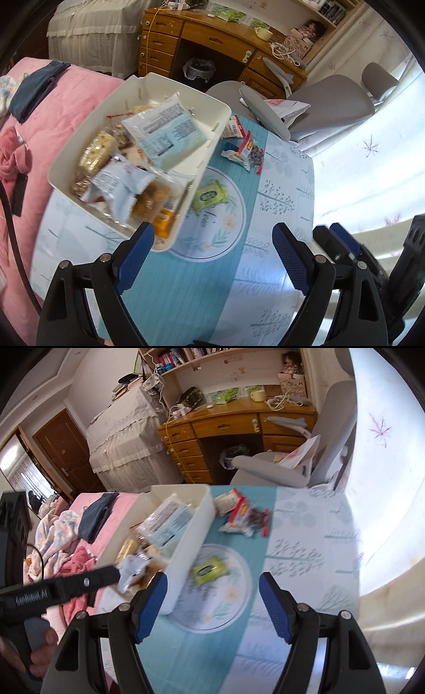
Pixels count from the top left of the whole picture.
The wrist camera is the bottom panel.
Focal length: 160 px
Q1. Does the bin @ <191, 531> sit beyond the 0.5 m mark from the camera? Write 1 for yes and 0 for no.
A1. 0

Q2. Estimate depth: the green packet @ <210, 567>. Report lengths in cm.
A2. Somewhere near 33.9 cm.

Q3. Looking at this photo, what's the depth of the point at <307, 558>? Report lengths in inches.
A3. Maybe 11.6 in.

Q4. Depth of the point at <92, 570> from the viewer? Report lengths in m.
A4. Looks like 0.108 m.

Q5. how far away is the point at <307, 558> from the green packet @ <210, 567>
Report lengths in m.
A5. Just about 0.210 m.

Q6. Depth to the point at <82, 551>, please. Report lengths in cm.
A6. I'd estimate 68.7 cm.

